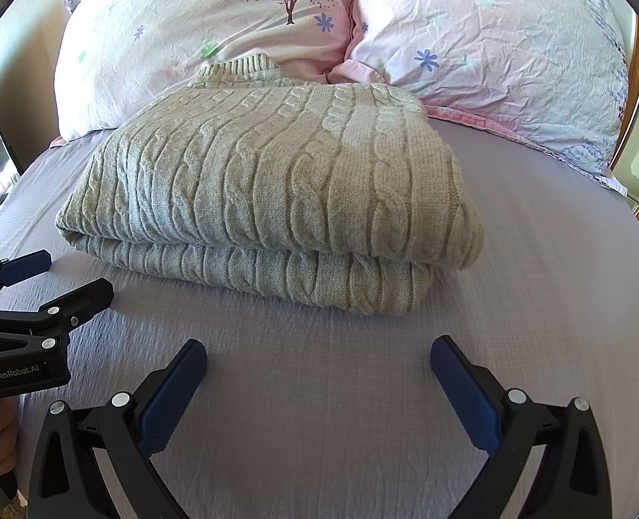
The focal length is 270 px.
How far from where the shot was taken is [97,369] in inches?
3.81

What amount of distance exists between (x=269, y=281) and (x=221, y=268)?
0.078ft

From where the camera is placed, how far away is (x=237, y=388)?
3.88 inches

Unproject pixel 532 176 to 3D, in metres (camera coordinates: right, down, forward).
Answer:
(0.218, -0.087, 0.203)

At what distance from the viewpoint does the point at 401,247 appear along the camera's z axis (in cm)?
8.8

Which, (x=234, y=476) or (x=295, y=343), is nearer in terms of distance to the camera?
(x=234, y=476)

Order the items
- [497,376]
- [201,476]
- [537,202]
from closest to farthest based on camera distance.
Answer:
[201,476] → [497,376] → [537,202]

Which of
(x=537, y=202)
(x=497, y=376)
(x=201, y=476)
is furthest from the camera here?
(x=537, y=202)

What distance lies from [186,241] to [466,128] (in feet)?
1.005

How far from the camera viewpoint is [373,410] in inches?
3.65

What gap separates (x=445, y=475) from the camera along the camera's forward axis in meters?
0.072

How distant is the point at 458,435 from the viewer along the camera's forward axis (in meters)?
0.082

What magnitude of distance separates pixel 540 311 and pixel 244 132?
0.179m

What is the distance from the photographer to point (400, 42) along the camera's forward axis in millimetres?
218

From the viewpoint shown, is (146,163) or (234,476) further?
(146,163)

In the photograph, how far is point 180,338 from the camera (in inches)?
4.39

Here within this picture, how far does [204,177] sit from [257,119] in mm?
47

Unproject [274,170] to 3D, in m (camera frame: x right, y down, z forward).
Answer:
(-0.015, -0.031, 0.089)

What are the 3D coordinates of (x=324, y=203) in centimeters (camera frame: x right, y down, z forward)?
(0.2, -1.8, 8.6)

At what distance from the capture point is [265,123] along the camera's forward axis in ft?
0.377

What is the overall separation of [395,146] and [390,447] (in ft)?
0.382

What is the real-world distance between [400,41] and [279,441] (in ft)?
1.166
